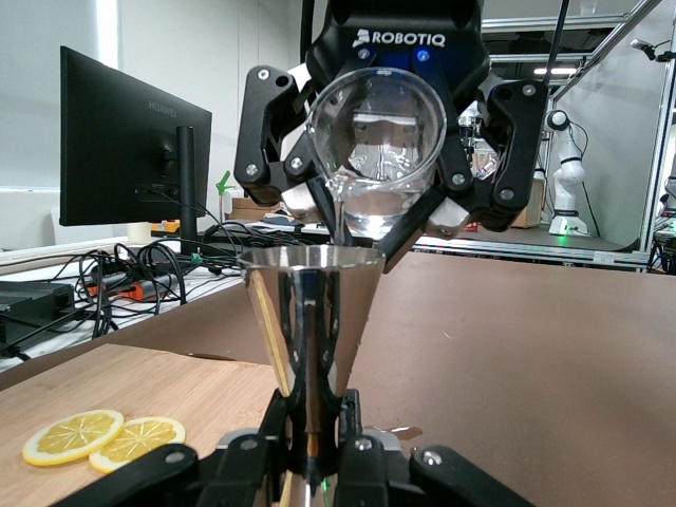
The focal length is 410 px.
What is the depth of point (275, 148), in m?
0.216
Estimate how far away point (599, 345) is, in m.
0.564
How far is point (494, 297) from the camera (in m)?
0.815
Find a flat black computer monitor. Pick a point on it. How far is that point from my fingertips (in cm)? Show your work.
Where the fingertips would meet: at (315, 412), depth: about 16.4 cm
Flat black computer monitor: at (131, 143), depth: about 89.2 cm
Forward = object depth - fingertip depth = 89.2 - 16.4 = 72.8 cm
Right of the fingertips: about -45.1 cm
Down from the fingertips: about -31.4 cm
Distance = sqrt(forward^2 + right^2 + down^2) = sqrt(72.8^2 + (-45.1)^2 + (-31.4)^2) = 91.2 cm
